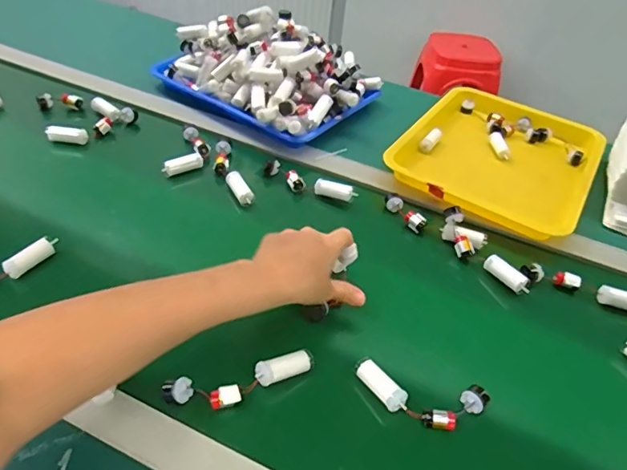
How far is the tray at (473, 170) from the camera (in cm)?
76.7
